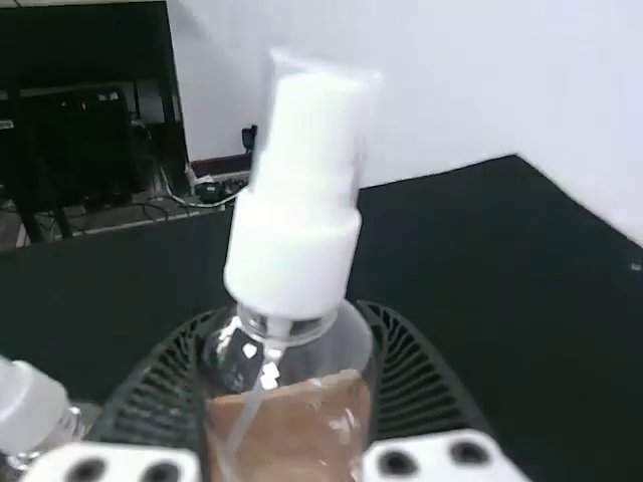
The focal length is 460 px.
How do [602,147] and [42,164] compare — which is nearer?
[602,147]

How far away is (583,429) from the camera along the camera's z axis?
26.6cm

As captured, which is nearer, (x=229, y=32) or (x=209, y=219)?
(x=209, y=219)

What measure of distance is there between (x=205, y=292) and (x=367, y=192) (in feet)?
0.617

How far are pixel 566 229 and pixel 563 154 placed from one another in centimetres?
11.0

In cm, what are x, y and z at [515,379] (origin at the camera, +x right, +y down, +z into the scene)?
(12.8, 9.1, 29.2)

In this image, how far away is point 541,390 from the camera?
286 mm

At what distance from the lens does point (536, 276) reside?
0.361 meters

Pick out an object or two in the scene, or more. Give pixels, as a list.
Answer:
- capped bottle (294, 291)

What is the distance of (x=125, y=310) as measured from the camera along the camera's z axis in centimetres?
32.0

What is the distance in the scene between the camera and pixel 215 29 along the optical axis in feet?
4.771

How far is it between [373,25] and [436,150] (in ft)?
0.883

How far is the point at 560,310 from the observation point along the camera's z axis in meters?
0.335

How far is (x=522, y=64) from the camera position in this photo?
504 millimetres

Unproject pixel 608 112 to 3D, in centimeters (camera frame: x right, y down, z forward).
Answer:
(27.1, -11.4, 42.4)

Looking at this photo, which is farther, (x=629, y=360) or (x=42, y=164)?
(x=42, y=164)

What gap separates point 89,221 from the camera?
1.444 metres

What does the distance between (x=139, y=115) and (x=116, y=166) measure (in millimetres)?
223
